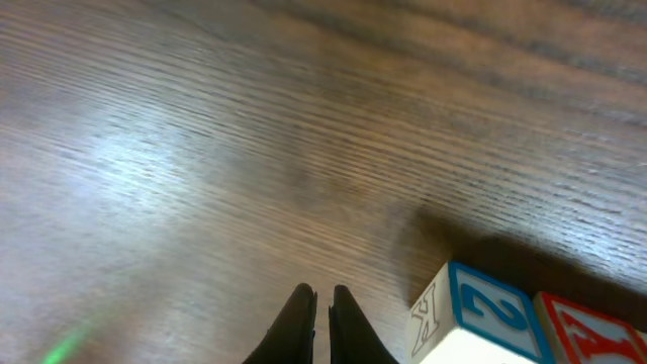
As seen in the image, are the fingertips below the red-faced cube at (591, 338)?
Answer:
No.
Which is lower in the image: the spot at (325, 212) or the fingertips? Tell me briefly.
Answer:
In the image, the fingertips appear lower than the spot at (325, 212).
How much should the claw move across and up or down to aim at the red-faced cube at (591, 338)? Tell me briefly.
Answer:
You'd go 7.8 cm to the right and 0.9 cm down.
